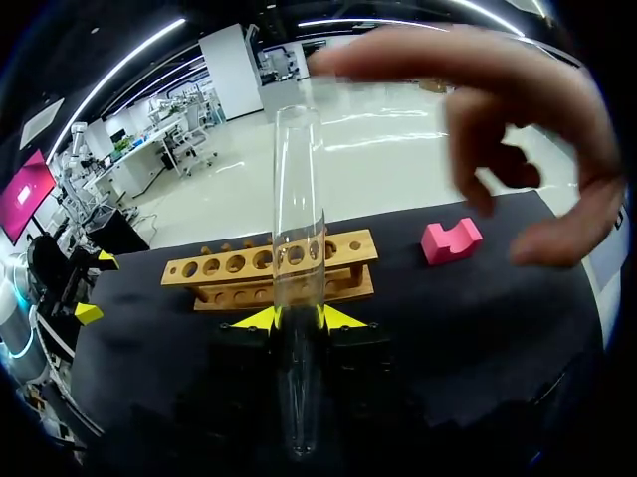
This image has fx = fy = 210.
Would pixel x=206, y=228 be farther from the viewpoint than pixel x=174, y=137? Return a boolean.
False
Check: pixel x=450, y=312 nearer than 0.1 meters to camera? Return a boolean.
False
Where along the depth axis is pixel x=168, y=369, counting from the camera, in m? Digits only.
0.19
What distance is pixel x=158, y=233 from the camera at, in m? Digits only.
1.77
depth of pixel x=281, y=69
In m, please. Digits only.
4.45
